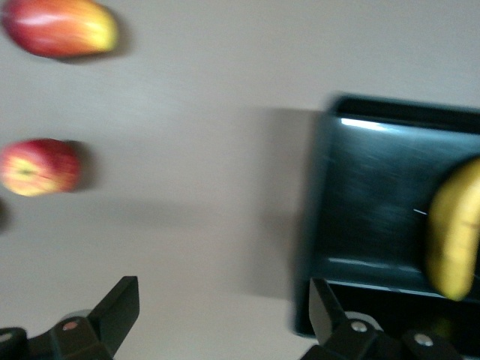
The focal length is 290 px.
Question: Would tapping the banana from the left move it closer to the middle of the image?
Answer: no

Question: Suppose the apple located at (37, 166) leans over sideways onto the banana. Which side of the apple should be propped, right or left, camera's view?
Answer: right

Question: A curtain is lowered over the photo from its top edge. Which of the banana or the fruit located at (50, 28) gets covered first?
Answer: the fruit

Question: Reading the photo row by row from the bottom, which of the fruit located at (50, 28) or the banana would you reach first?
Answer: the banana

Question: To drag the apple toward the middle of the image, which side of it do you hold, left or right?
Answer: right

